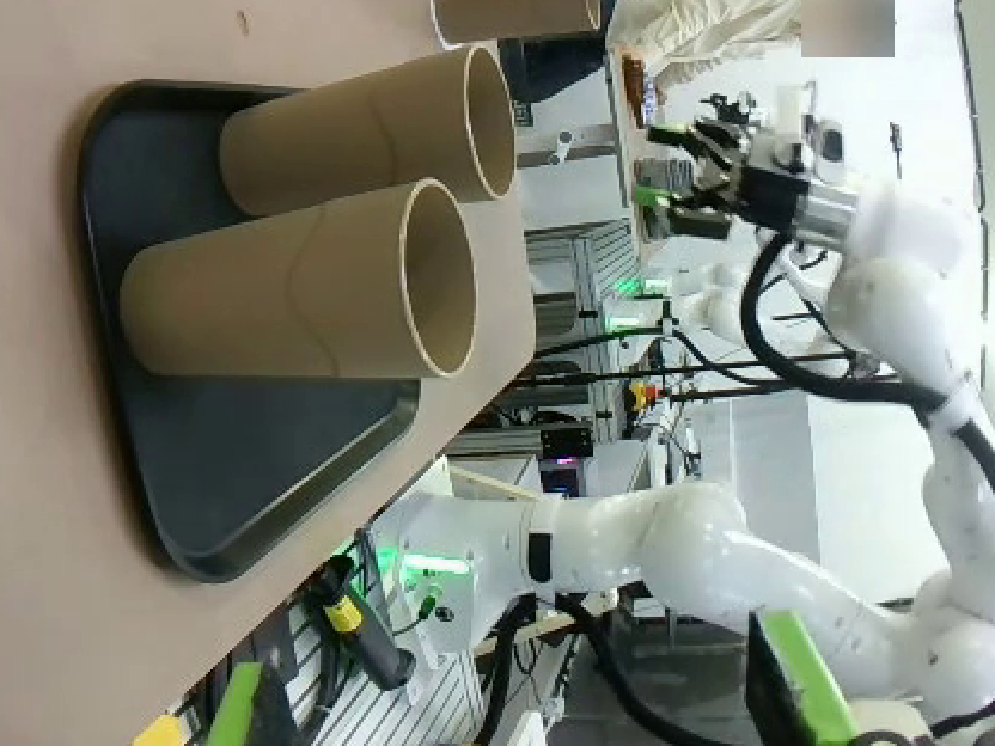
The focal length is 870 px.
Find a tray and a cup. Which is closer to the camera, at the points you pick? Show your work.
Tray: pixel (235, 460), depth ≈ 48.2 cm
Cup: pixel (357, 285), depth ≈ 33.5 cm
Compare the depths: 33.5 < 48.2
Closer: cup
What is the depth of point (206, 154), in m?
0.461
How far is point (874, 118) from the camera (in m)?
3.302
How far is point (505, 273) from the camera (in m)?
1.014
